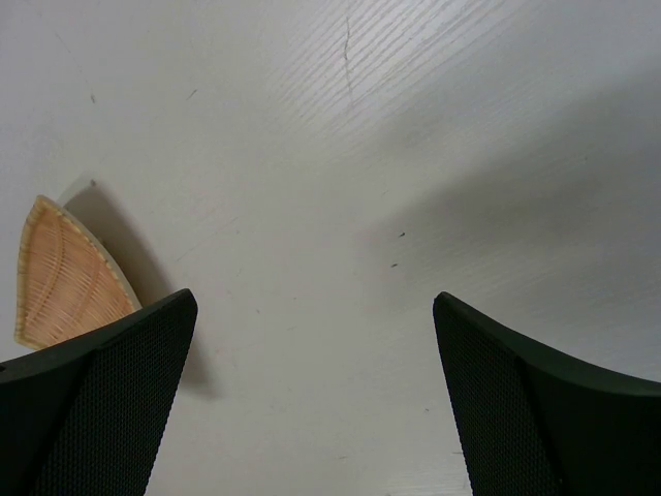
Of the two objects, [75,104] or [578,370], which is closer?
[578,370]

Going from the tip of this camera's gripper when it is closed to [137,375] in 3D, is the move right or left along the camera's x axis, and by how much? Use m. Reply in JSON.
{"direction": "left", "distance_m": 0.046}

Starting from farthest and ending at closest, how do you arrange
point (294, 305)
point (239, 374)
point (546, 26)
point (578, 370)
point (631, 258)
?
point (239, 374) > point (294, 305) > point (631, 258) > point (546, 26) > point (578, 370)

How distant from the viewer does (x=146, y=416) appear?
11.3 cm

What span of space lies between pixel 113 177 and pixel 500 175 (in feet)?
0.962

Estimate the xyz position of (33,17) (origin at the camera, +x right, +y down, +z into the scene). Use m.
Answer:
(-0.215, -0.171, 0.290)

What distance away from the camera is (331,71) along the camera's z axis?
22.0cm

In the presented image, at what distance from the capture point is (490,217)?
0.219 m

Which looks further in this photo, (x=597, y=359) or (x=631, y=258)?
(x=597, y=359)

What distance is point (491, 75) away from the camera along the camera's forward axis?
0.624ft

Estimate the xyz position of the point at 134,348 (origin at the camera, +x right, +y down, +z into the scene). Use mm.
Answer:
(-52, 25, 107)

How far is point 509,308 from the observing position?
9.31 inches

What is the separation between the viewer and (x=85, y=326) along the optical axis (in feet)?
1.410

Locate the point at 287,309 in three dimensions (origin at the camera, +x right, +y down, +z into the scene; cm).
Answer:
(-3.3, 4.3, 31.2)

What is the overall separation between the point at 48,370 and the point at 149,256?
29.6cm

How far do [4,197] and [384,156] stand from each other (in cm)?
40.4

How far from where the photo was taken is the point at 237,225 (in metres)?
0.297

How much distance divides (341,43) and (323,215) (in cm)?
10.0

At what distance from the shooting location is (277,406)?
371mm

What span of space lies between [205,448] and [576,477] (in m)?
0.480

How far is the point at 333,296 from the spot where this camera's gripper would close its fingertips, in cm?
13.9

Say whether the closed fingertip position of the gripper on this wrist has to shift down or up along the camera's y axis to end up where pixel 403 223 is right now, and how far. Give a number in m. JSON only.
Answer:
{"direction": "up", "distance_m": 0.035}

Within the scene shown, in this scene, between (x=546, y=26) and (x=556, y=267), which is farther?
(x=556, y=267)

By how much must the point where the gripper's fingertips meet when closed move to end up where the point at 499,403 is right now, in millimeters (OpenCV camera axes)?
(44, 17, -59)

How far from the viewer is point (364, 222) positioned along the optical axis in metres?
0.252

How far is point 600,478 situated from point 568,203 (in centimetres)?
17.0

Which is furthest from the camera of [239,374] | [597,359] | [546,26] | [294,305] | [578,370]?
[239,374]
